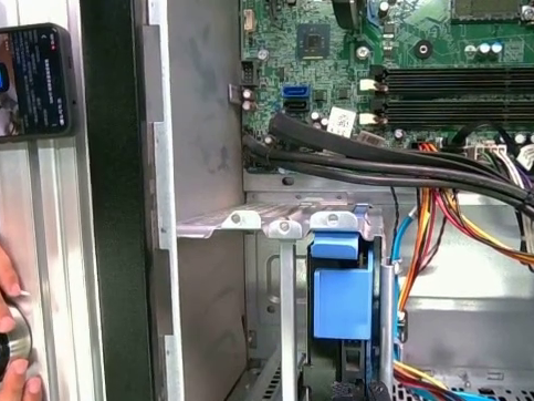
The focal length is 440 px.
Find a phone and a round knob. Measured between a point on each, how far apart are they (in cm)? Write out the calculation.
Phone: pixel (27, 103), depth ≈ 31.8 cm
Round knob: pixel (12, 346), depth ≈ 34.7 cm
Gap in the image plane ≈ 18.9 cm
Depth gap = 34.7 - 31.8 = 2.9 cm
Straight-line distance = sqrt(gap in the image plane^2 + depth gap^2) = sqrt(18.9^2 + 2.9^2) = 19.1 cm
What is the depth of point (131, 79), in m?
0.143
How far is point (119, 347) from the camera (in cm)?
15.5
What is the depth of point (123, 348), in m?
0.155
